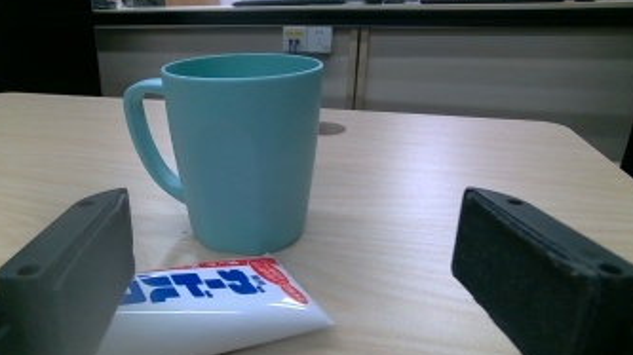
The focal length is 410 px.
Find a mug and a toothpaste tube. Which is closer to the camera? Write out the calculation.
Mug: pixel (242, 97), depth ≈ 18.9 cm
Toothpaste tube: pixel (211, 308), depth ≈ 16.3 cm
Comparison: 16.3 < 18.9
Closer: toothpaste tube
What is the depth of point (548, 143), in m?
0.389
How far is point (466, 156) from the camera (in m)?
0.362
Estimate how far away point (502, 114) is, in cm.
132.6
